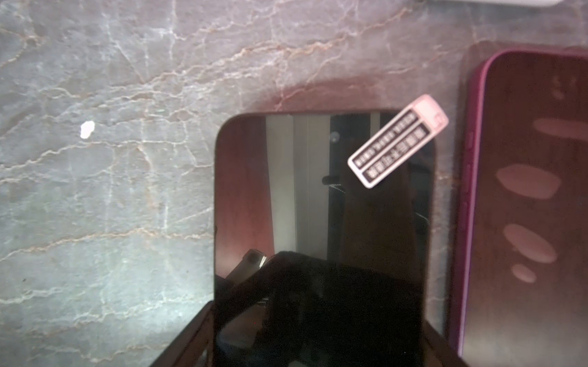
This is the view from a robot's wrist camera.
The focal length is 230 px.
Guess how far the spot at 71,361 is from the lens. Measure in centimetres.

Estimated at 10.3 centimetres.

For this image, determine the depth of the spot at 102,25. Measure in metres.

About 0.101 metres from the camera.

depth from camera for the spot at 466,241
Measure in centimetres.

Roughly 8.8 centimetres.

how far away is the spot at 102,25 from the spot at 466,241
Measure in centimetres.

approx 17.2 centimetres

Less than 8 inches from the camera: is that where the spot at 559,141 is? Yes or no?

yes

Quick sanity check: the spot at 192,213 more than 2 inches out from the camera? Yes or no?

yes

